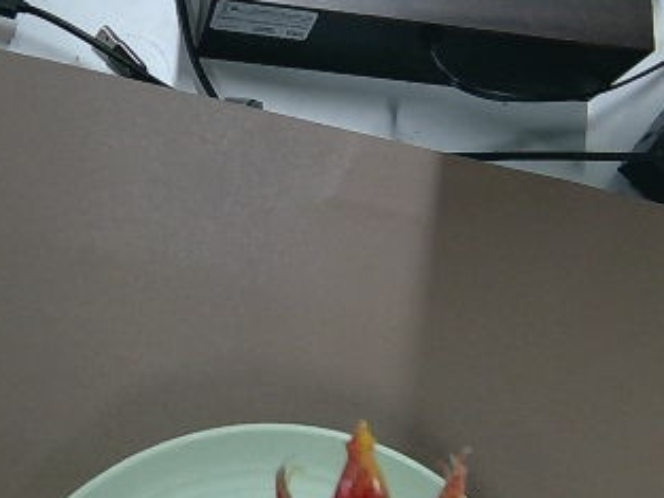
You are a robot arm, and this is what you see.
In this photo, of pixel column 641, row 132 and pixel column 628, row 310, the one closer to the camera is pixel column 628, row 310.
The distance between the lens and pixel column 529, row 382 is 420 mm.
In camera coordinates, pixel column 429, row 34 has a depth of 500 mm.
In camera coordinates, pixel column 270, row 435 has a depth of 361 mm.
